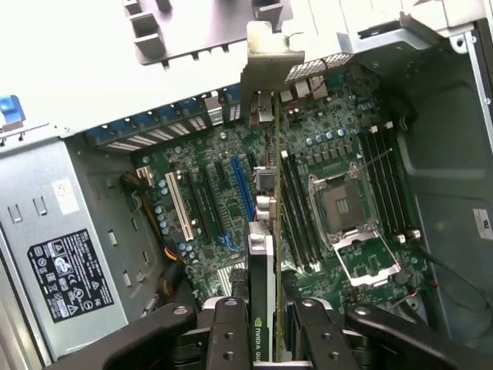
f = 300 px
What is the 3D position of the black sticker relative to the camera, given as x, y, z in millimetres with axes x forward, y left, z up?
236, 141, -60
